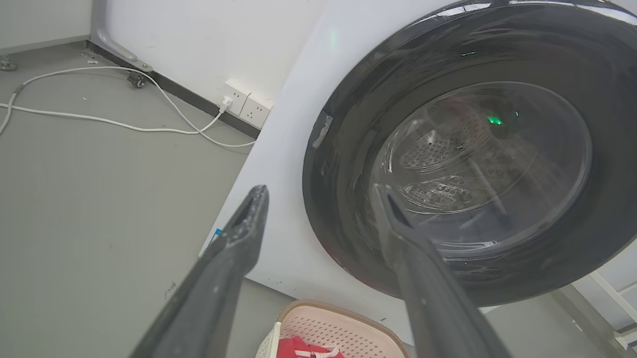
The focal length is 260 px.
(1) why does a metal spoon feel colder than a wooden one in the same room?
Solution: metal conducts heat away from your hand faster than wood does.
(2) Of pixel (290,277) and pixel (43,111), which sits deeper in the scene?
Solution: pixel (43,111)
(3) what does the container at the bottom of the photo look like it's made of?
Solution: it looks like it's made of light pink plastic with small holes in it.
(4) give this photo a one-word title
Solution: laundry
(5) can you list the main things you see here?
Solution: washing machine, laundry basket, red cloth, white cable, wall sockets, gripper fingers
